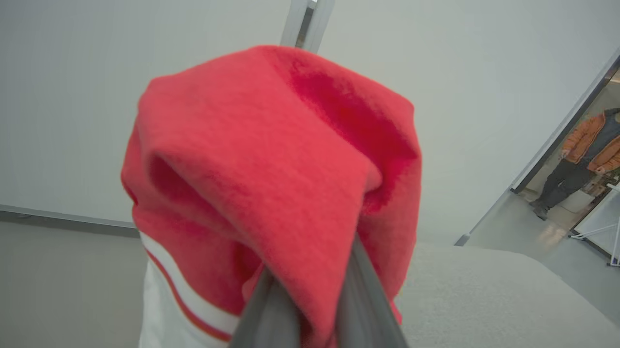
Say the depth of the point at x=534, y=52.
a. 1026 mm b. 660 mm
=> b.
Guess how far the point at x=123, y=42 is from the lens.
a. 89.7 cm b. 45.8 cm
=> b.
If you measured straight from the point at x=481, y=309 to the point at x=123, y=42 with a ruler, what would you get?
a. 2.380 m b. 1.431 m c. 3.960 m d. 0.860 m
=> d.
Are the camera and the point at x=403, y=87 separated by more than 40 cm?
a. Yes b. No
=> a.
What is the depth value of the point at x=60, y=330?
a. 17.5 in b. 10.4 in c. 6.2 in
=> a.
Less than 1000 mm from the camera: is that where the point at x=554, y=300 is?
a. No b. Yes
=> b.
